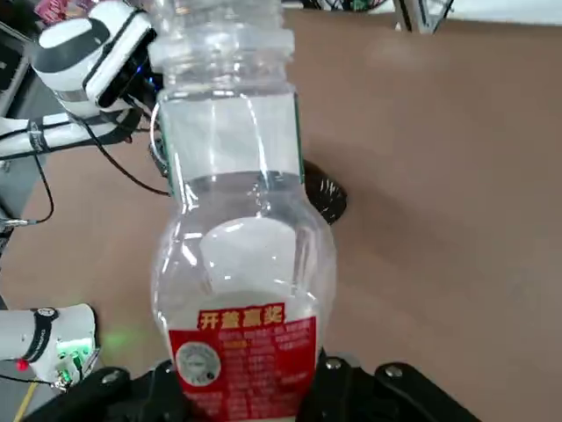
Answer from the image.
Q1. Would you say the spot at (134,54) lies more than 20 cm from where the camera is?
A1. yes

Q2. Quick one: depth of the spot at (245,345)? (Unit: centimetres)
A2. 8.8 cm

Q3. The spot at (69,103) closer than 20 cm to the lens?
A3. no

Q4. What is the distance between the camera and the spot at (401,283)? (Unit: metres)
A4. 0.556 m

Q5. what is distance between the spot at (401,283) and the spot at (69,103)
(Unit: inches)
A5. 21.8 in

